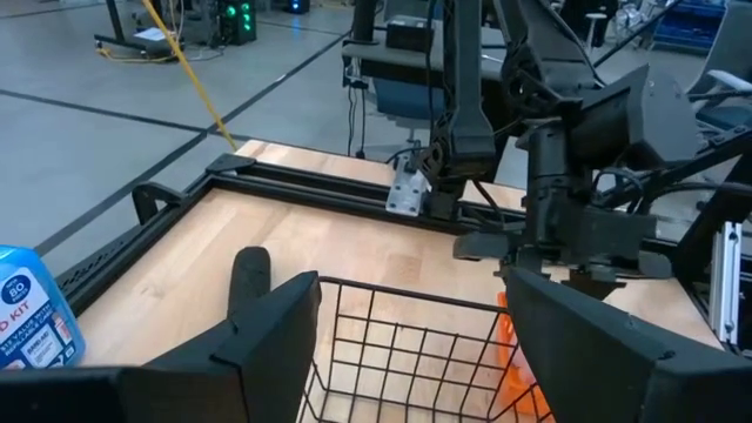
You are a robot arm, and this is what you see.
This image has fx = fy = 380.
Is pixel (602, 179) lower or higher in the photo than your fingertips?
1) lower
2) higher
2)
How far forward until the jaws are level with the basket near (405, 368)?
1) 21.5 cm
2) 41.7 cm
1)
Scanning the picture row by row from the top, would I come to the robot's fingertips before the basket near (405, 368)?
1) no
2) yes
2)
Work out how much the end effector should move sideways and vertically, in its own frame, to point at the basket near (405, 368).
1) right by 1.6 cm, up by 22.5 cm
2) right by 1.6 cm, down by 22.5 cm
2)
